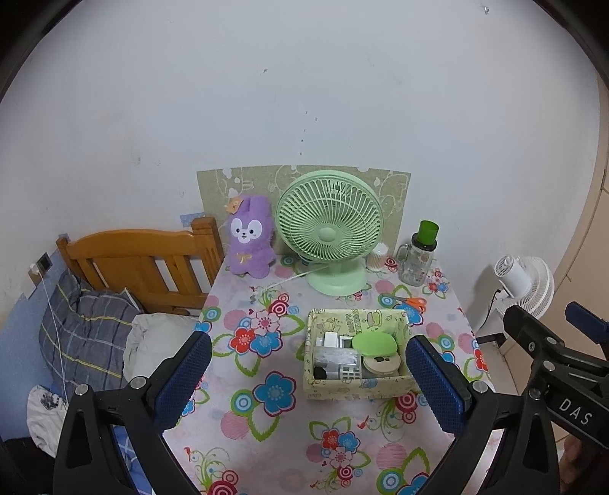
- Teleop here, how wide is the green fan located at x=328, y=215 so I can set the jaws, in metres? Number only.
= 0.213
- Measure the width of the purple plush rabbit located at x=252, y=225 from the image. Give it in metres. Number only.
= 0.108
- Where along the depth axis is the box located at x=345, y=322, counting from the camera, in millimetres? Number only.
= 453
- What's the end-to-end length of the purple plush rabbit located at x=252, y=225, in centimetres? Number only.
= 21.9
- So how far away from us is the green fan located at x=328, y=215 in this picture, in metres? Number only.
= 0.410
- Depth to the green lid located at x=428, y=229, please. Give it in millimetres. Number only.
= 519
